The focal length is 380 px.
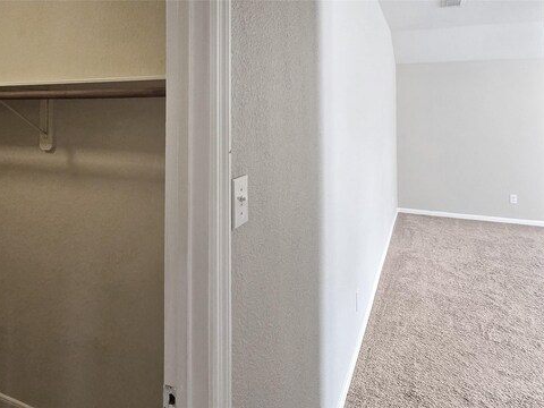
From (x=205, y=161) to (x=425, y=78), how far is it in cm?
594

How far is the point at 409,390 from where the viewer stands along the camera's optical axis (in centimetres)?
192

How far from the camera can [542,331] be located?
2432 millimetres

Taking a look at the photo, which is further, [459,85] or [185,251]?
[459,85]

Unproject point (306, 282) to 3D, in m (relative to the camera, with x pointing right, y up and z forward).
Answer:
(0.12, -0.27, 1.31)

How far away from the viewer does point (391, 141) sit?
15.6ft

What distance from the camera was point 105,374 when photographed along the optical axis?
1.62m

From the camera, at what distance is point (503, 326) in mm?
2501

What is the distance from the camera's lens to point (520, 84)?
5.18 metres

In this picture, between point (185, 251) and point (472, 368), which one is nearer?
point (185, 251)

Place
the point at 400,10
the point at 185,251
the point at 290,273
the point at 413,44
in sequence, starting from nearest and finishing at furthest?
1. the point at 185,251
2. the point at 290,273
3. the point at 400,10
4. the point at 413,44

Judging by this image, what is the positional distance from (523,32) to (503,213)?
8.19 feet

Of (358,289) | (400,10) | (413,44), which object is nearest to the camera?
(358,289)

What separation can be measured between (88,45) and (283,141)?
40.7 inches

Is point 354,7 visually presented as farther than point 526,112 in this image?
No

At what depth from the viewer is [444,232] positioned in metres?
4.97

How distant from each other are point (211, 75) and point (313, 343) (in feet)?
3.53

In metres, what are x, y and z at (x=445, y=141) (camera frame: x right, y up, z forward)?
(2.69, 0.97, 5.75)

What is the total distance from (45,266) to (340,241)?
1353mm

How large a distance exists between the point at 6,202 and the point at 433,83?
5.69 m

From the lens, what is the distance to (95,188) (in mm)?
1593

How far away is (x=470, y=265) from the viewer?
3702mm

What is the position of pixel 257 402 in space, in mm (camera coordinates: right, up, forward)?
(-35, -488, 926)
